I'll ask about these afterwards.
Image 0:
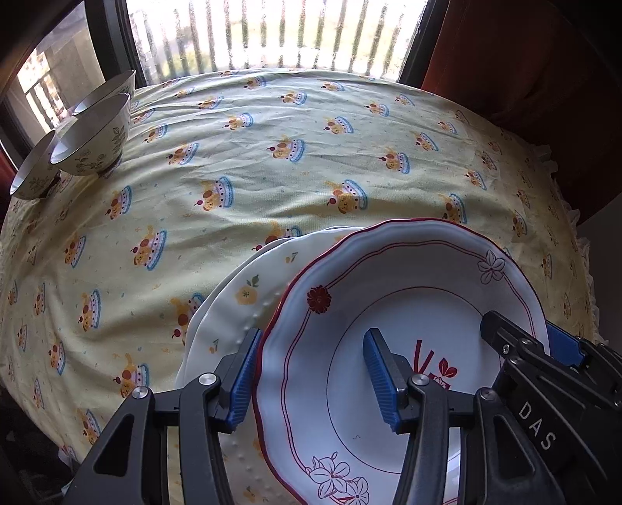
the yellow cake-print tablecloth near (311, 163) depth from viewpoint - 8 in
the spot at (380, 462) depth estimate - 4 in
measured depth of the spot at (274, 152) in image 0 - 9 in
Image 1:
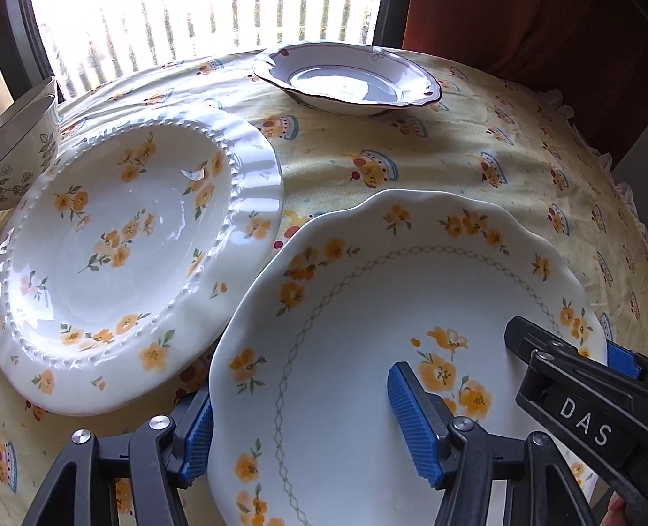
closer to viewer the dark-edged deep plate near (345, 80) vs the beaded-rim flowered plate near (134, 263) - the beaded-rim flowered plate
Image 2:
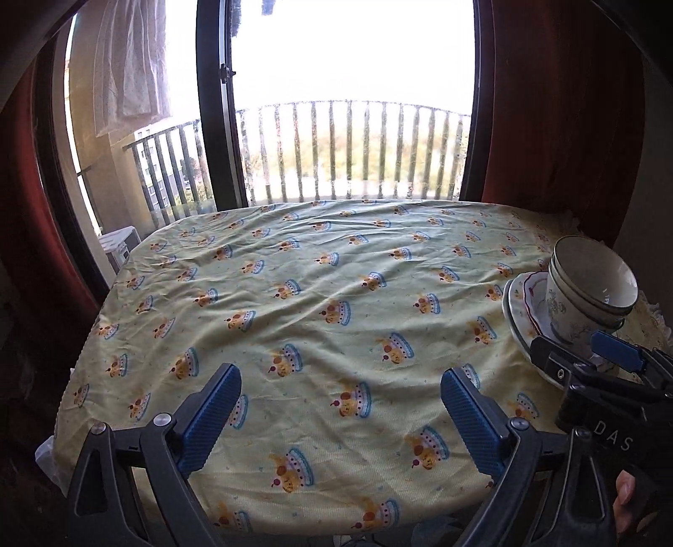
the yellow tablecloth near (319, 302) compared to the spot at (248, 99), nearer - the yellow tablecloth near (319, 302)
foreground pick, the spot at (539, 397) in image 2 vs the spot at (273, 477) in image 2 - the spot at (273, 477) in image 2
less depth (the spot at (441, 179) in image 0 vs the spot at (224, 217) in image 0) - the spot at (224, 217) in image 0
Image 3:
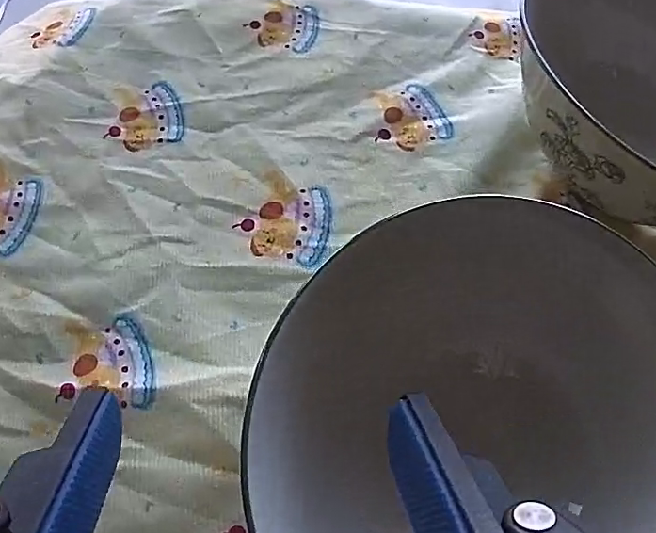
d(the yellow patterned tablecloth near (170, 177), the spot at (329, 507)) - 6 in
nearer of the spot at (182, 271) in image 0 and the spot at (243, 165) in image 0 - the spot at (182, 271) in image 0
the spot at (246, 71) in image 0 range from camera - 11 in
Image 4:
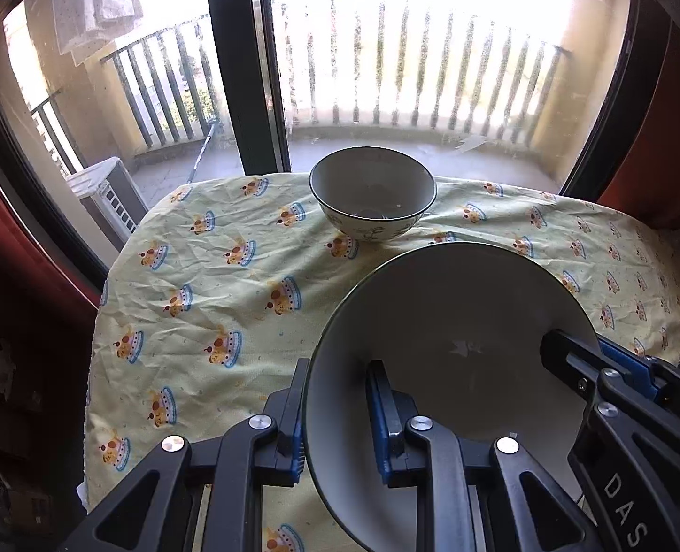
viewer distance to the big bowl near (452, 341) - 5 in
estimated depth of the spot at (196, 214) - 14 in
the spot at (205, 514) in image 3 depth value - 7 in
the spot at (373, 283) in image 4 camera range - 4 in
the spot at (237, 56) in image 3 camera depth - 10 in
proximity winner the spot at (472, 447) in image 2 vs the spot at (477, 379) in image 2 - the spot at (472, 447) in image 2
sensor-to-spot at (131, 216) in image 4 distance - 47 in
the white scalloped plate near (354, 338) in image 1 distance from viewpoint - 5 in
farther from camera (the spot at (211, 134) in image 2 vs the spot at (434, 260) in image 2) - the spot at (211, 134) in image 2
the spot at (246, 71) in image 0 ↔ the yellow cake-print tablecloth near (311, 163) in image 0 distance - 11 in
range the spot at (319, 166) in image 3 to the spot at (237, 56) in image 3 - 3 in
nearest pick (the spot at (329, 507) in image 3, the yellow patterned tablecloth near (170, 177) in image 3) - the spot at (329, 507) in image 3
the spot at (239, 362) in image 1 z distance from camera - 4 in
